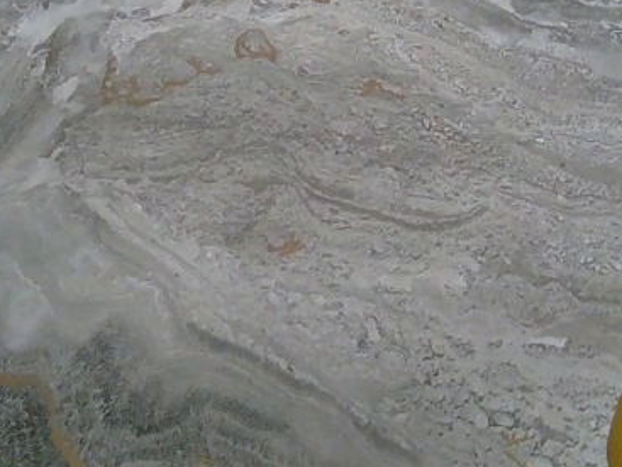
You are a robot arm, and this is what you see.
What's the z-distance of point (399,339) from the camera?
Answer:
16.0 cm
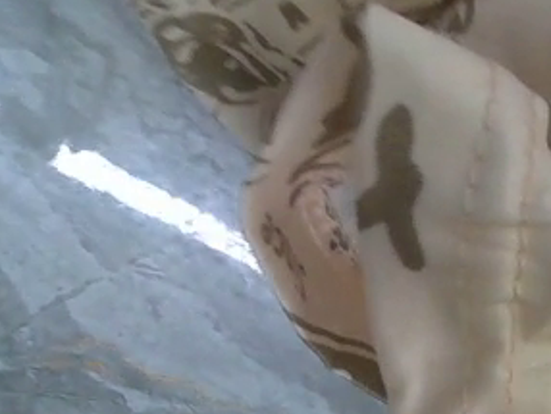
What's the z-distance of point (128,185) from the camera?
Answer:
14.7 cm
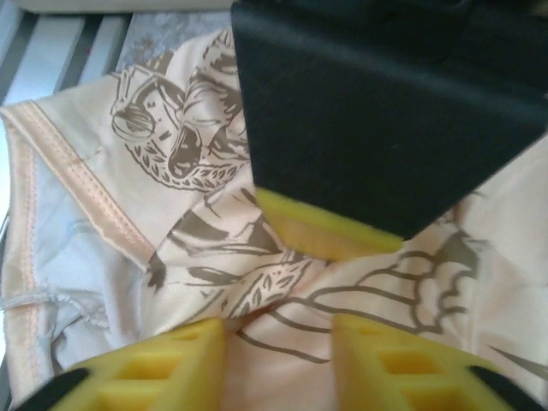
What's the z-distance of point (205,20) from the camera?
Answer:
18.1 cm
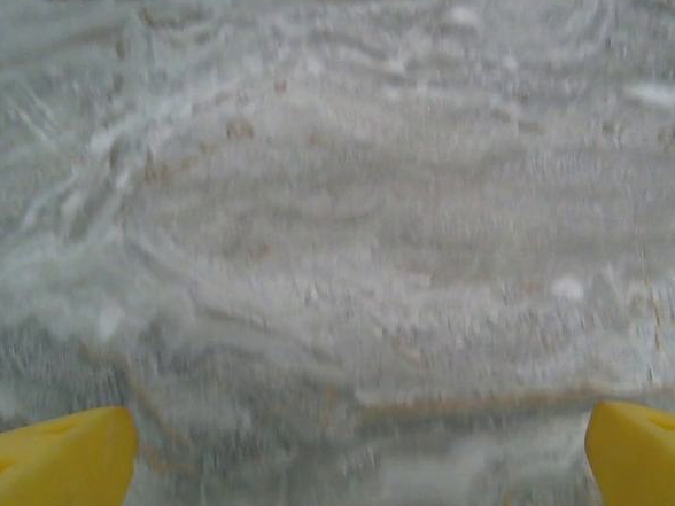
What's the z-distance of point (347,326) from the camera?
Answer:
16.5 cm
